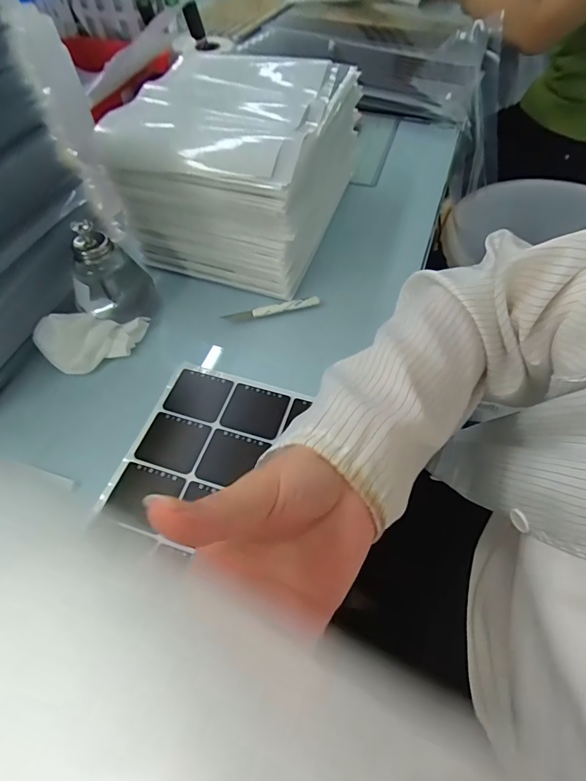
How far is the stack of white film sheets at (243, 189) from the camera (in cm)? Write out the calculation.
Opposite edges: (95, 140), (357, 140)
Physical size ≈ 31.7 cm
Size in the image = 357 - 95 = 262 px
Focal length ≈ 410 px
Distance = focal length · physical size / size in the image = 410 · 31.7 / 262 = 49.6 cm
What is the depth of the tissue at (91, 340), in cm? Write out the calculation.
Opposite edges: (32, 335), (145, 335)
Physical size ≈ 11.6 cm
Size in the image = 145 - 32 = 113 px
Distance = focal length · physical size / size in the image = 410 · 11.6 / 113 = 42.1 cm
